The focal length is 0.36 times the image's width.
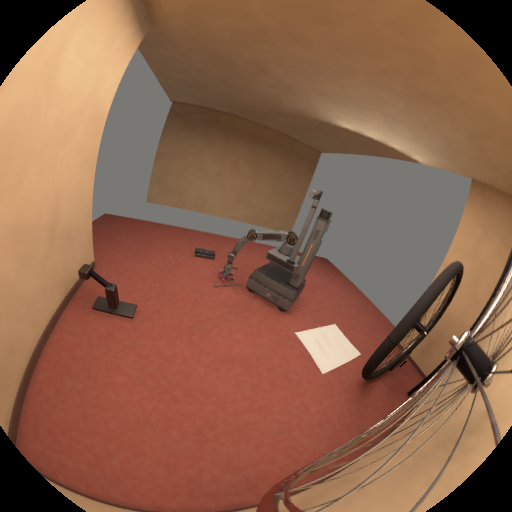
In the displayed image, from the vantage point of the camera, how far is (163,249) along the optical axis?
6.901 ft

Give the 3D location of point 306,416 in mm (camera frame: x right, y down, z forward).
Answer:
(323, 1026, 837)

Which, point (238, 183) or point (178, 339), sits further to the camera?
point (238, 183)

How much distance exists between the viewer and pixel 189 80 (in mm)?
1693

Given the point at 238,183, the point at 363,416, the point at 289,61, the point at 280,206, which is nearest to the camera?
the point at 363,416

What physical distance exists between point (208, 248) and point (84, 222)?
168.4 cm

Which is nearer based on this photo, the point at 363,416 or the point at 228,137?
the point at 363,416

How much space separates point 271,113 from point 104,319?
3610mm

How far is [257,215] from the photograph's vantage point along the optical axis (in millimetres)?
4397

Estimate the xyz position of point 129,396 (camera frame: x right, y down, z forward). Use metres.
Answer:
(-0.682, 0.757, 0.624)

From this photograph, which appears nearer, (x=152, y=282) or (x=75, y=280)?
(x=75, y=280)

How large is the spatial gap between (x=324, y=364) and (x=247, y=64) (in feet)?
9.776

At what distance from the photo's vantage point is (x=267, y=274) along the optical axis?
1874mm

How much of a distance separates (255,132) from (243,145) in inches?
16.13

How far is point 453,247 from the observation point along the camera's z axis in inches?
49.36

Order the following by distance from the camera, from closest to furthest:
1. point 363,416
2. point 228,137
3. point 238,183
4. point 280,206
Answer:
point 363,416 → point 228,137 → point 238,183 → point 280,206

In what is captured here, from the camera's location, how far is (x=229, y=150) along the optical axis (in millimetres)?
3507

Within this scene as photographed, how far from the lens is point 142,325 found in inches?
42.92

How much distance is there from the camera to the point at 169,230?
264.5 centimetres

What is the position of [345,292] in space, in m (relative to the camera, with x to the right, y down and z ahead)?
(1.443, 0.588, 2.707)

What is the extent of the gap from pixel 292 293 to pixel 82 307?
1846 mm

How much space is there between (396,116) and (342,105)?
25.47 inches

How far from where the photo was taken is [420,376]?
123.7 cm
